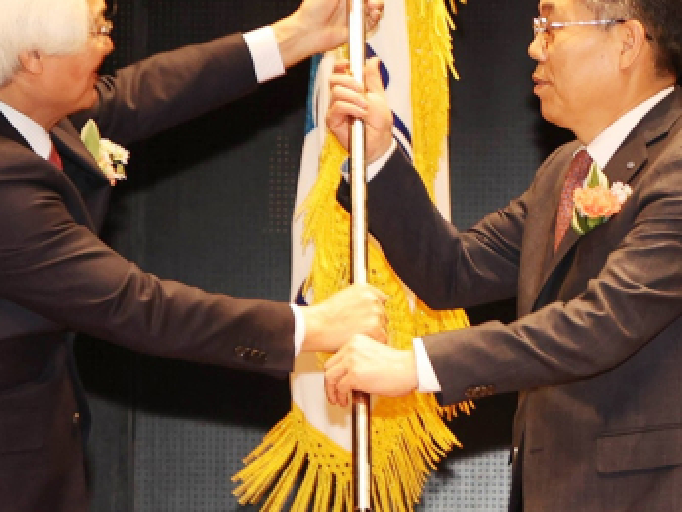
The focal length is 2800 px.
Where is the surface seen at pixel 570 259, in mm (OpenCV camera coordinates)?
(420, 7, 5122)

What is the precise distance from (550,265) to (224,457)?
105 inches

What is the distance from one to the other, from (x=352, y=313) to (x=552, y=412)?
46 centimetres

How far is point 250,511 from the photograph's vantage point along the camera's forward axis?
7.67 m

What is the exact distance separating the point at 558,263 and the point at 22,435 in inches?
40.3

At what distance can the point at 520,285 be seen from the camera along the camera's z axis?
17.8ft

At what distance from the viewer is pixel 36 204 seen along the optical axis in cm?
483

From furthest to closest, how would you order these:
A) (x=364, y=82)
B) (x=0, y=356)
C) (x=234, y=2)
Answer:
(x=234, y=2) → (x=364, y=82) → (x=0, y=356)

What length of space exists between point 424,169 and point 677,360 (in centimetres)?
177

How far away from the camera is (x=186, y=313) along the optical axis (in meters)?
5.06

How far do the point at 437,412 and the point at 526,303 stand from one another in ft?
3.97

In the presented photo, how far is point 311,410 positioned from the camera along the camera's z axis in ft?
21.8

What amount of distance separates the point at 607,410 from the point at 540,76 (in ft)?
2.79

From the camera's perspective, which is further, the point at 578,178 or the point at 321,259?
the point at 321,259

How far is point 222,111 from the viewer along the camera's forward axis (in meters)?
7.74

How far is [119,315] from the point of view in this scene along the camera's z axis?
494 centimetres

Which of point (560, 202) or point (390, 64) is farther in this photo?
point (390, 64)

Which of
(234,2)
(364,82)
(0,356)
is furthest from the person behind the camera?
(234,2)

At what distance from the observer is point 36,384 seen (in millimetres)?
4965

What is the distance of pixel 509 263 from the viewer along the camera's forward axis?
6.00 meters

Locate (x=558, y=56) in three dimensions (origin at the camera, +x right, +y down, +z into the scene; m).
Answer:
(0.41, -0.38, 5.29)

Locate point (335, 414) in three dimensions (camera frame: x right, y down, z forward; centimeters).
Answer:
(-1, 37, 657)
